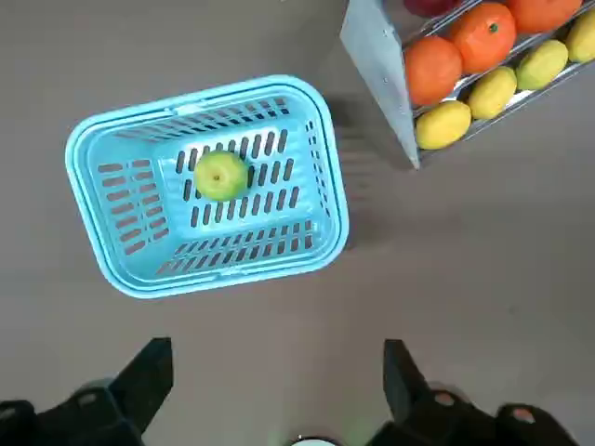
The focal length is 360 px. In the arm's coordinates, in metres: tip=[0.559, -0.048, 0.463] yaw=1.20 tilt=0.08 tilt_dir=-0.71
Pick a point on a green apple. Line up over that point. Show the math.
Green apple: at (221, 176)
Spot straight below the gripper: (306, 202)
Offset right in the picture ≈ -0.125 m
Offset up in the picture ≈ 0.049 m
Picture right, in the arm's axes = (cos(yaw), sin(yaw)) = (cos(1.20), sin(1.20)) = (0.362, 0.932)
Picture up, in the arm's axes = (-sin(yaw), cos(yaw)) = (-0.932, 0.362)
Move = offset right × picture right + offset up × picture up = -0.125 × (0.362, 0.932) + 0.049 × (-0.932, 0.362) = (-0.091, -0.099) m
Target = tip + move = (0.559, -0.048) + (-0.091, -0.099) = (0.468, -0.147) m
Length of the move = √((-0.091)² + (-0.099)²) = 0.134 m
Already lined up (within 0.02 m)? 0.134 ≥ 0.02, so no
